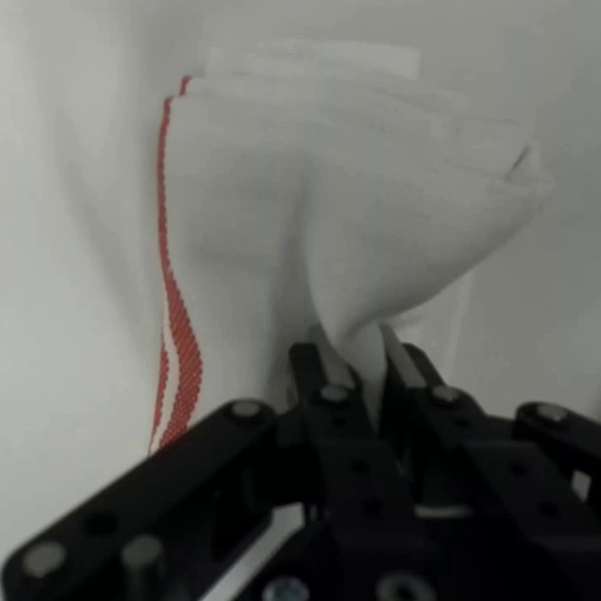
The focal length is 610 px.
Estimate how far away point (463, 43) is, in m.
0.171
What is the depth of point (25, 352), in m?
0.219
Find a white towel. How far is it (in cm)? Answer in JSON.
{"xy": [350, 184], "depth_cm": 14.7}
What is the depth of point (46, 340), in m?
0.217
